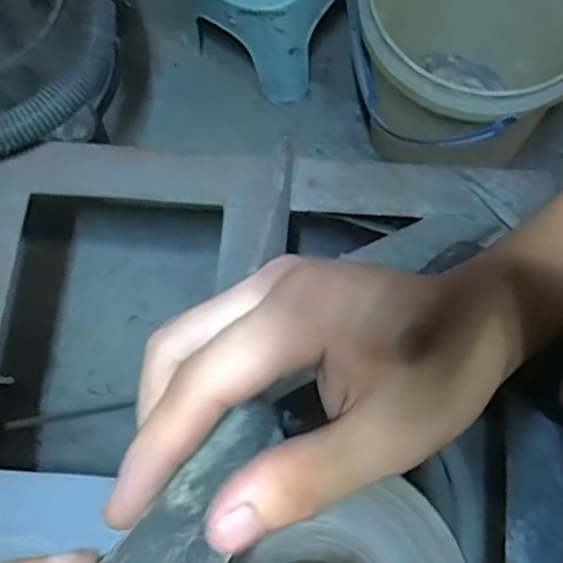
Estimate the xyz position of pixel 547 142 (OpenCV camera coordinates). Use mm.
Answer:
(403, -211, 886)

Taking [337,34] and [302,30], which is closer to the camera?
[302,30]

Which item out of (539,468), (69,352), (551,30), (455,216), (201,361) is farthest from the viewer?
(69,352)

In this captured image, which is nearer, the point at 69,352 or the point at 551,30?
the point at 551,30

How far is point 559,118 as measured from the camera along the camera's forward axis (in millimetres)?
876

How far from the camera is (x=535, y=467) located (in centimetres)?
54.3

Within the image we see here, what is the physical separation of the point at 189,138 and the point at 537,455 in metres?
0.693

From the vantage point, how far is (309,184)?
645mm

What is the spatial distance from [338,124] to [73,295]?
0.461 m

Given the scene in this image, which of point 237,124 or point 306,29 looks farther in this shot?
point 237,124

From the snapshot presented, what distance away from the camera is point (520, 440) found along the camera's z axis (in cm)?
55.2

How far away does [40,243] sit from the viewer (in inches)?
36.92

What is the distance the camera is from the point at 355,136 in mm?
943

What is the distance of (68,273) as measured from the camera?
0.907 meters

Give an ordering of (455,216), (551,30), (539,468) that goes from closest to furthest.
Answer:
1. (539,468)
2. (455,216)
3. (551,30)

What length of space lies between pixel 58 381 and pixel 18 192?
332 mm

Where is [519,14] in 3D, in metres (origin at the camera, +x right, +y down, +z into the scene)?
(0.317, -0.355, 0.783)

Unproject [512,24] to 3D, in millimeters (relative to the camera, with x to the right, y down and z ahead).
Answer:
(319, -352, 809)

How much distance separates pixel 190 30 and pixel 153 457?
36.96 inches

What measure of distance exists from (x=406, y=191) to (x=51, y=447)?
0.588m

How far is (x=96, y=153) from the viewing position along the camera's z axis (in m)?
0.677

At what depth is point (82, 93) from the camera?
2.210 feet

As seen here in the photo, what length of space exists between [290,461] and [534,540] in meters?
0.461
